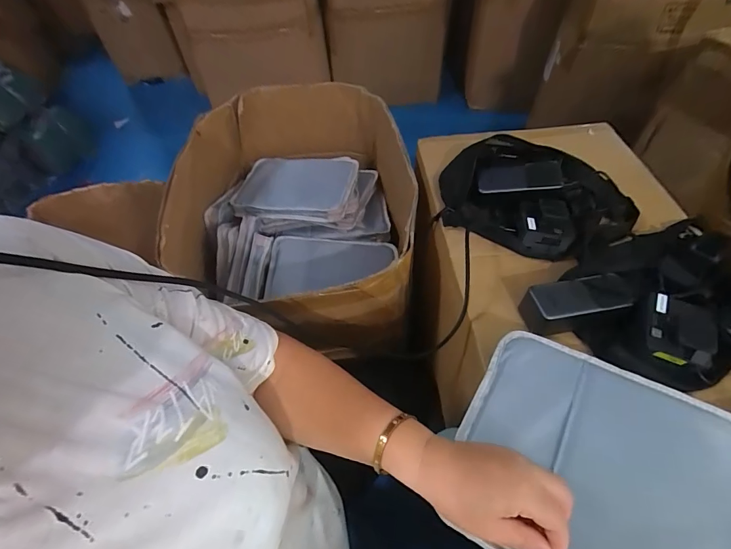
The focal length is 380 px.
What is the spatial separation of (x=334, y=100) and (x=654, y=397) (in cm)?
94.2

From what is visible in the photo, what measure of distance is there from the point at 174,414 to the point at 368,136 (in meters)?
0.944

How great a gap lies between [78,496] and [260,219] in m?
0.822

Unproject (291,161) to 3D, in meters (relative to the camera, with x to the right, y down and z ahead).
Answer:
(-0.206, -0.312, 1.054)

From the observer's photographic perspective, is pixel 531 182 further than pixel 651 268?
Yes

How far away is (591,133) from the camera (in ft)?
2.526

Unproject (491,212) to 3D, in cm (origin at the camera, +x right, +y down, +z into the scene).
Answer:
(21.7, -10.6, 65.3)

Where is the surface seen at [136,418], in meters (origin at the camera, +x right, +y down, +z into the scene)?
(-0.131, 0.082, 0.217)

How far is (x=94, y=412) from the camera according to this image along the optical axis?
0.204 m

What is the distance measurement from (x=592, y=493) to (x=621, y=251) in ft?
1.171

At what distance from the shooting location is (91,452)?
195 mm

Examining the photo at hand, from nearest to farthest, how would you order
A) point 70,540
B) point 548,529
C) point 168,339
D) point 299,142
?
point 70,540 → point 168,339 → point 548,529 → point 299,142

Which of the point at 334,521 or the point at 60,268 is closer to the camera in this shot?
the point at 60,268

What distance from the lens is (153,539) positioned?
0.657ft

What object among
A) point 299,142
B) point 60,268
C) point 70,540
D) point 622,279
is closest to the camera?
point 70,540

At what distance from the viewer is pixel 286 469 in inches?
10.96

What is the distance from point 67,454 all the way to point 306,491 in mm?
287

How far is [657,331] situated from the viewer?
0.456 meters

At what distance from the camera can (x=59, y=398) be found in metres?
0.194

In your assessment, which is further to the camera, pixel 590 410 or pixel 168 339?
pixel 590 410

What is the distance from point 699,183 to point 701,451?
104.6cm

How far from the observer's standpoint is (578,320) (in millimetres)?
486

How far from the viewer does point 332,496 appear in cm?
45.9
